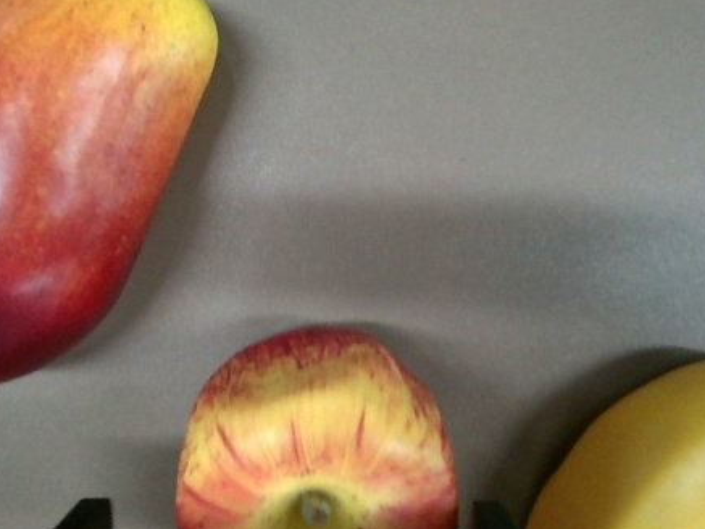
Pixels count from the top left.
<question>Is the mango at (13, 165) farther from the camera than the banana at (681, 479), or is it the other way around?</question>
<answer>the banana</answer>
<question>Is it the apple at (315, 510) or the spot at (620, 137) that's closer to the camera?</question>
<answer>the apple at (315, 510)</answer>
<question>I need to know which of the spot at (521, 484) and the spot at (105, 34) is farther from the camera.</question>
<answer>the spot at (521, 484)</answer>
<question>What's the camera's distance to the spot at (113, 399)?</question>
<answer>18.9cm</answer>
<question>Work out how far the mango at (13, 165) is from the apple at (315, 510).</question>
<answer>9.8cm</answer>
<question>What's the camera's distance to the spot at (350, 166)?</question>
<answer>18.8cm</answer>
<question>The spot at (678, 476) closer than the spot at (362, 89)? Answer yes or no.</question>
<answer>yes</answer>
